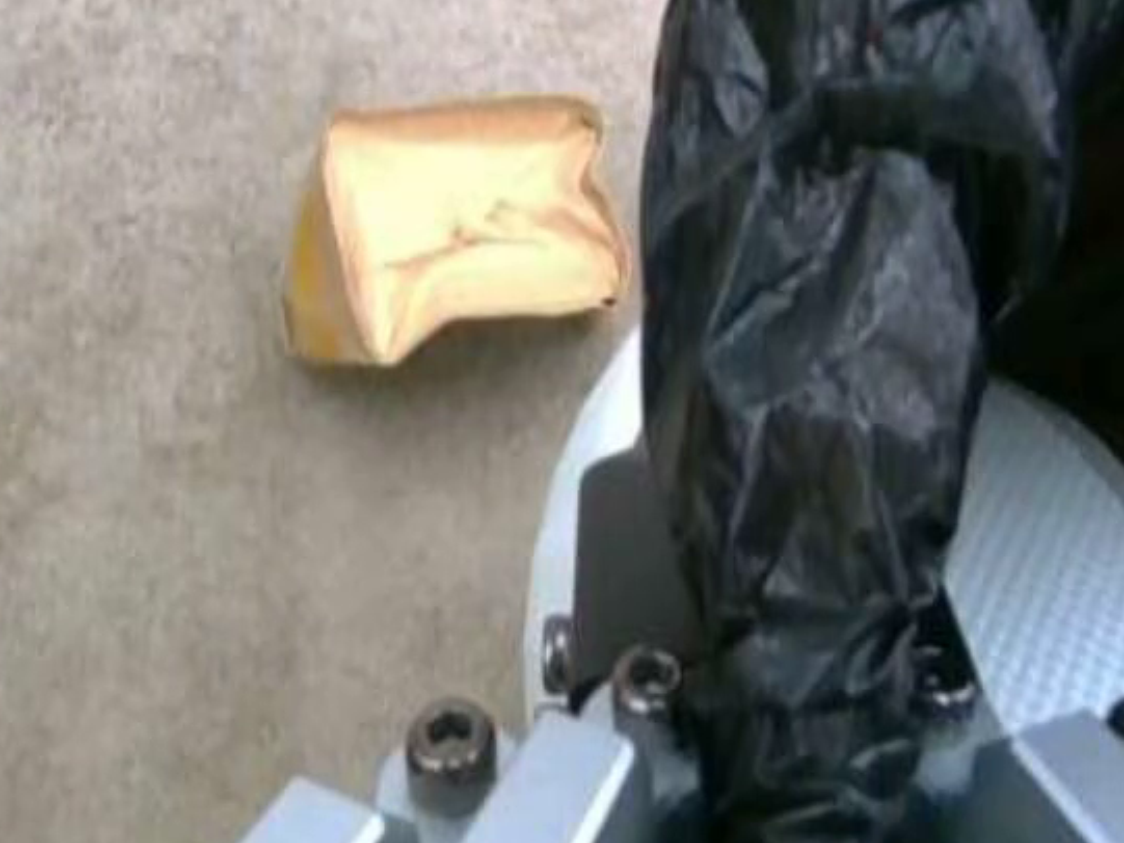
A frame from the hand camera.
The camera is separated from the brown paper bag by 0.47 m.
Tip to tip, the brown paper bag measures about 0.15 m.
